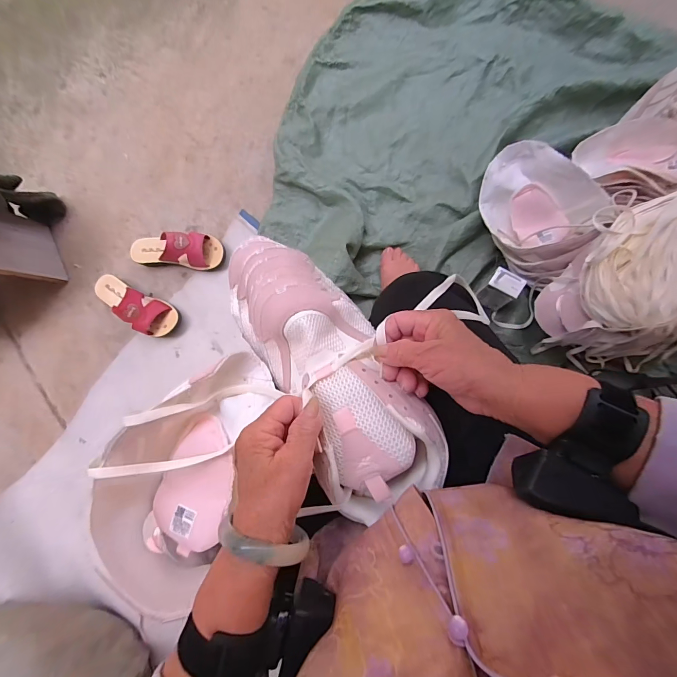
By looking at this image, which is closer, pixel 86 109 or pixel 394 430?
pixel 394 430

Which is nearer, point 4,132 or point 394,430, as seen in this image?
point 394,430

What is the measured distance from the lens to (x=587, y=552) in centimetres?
18.9

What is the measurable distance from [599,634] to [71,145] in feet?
4.27

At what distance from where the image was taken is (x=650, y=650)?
0.15m

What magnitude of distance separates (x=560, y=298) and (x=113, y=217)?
102.5 cm

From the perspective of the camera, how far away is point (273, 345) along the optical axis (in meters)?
0.35

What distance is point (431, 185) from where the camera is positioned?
0.78m

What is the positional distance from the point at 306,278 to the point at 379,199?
0.53 metres

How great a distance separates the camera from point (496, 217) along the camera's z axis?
2.220 ft

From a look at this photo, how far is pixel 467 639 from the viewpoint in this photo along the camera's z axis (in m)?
0.17

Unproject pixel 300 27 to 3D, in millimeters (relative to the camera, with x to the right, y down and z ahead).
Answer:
(-94, -764, 856)

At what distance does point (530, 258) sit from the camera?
65.9 cm

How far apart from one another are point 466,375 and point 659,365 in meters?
0.74

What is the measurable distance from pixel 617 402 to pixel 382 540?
7.08 inches

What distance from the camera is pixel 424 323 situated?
288 mm

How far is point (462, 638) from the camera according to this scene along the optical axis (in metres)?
0.17

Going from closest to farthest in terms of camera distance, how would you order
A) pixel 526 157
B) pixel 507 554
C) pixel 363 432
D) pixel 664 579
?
pixel 664 579, pixel 507 554, pixel 363 432, pixel 526 157

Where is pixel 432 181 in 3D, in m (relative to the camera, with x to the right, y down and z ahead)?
(0.212, -0.353, 0.782)

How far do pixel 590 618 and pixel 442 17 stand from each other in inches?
43.93

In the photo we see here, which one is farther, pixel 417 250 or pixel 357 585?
pixel 417 250

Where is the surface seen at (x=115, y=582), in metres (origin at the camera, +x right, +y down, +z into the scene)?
(-0.179, 0.196, 0.280)

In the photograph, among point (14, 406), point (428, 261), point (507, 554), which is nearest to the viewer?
point (507, 554)
